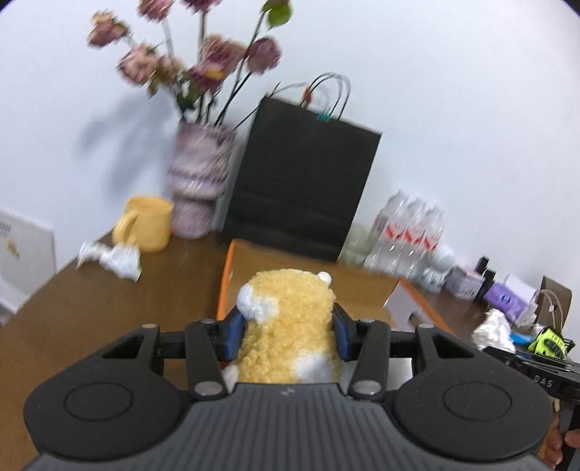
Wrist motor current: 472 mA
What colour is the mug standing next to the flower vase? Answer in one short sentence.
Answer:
The mug is yellow.
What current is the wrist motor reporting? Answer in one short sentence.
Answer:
The wrist motor current is 472 mA.
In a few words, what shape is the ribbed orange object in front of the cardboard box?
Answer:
Round, like a pumpkin
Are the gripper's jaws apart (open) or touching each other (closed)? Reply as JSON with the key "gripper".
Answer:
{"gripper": "open"}
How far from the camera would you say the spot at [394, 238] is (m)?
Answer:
0.653 m
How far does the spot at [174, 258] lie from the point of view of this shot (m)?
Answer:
0.461 m
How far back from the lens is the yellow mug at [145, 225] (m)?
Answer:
0.428 m
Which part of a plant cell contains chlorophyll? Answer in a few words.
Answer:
The chloroplasts
